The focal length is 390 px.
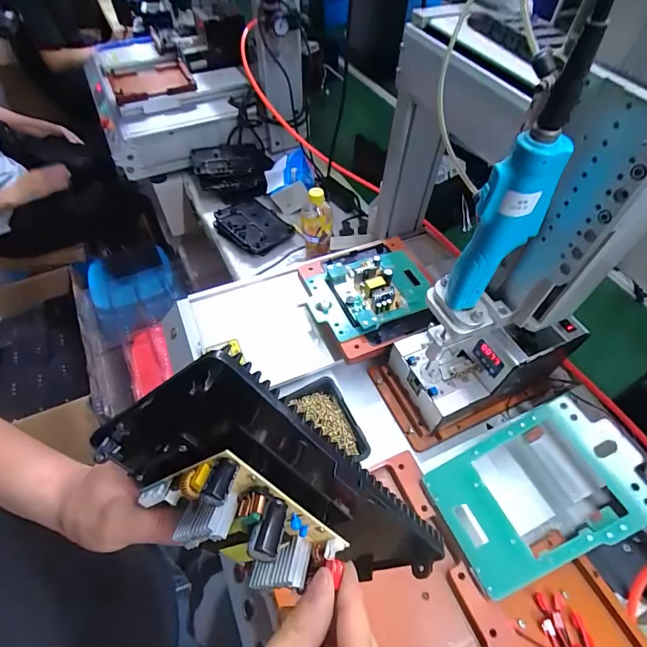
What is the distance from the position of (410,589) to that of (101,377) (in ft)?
3.208

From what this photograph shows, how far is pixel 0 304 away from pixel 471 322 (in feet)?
5.330

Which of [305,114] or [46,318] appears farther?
[46,318]

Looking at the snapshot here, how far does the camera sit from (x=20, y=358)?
129.8 cm

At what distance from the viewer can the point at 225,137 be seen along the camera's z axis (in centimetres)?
113.2

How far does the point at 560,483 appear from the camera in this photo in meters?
0.489

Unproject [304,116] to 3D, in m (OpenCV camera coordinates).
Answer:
(-0.055, -0.597, 1.116)

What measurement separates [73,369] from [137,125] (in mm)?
802

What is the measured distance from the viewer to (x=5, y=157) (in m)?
1.259

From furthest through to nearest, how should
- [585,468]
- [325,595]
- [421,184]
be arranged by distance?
[421,184] > [585,468] > [325,595]

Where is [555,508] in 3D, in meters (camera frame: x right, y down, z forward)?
(0.287, 0.229, 0.478)

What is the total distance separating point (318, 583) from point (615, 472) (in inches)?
13.79

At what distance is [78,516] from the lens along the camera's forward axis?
251mm

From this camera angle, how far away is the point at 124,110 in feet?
3.371

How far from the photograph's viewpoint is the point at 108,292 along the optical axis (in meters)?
1.273

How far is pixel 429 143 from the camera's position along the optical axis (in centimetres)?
64.9

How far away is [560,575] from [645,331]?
0.691 meters

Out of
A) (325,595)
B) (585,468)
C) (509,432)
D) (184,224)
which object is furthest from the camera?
(184,224)

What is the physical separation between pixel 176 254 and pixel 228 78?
589 millimetres

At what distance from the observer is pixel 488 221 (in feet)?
0.965

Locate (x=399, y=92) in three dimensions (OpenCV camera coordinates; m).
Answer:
(0.115, -0.346, 0.580)

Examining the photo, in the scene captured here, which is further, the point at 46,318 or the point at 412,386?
the point at 46,318
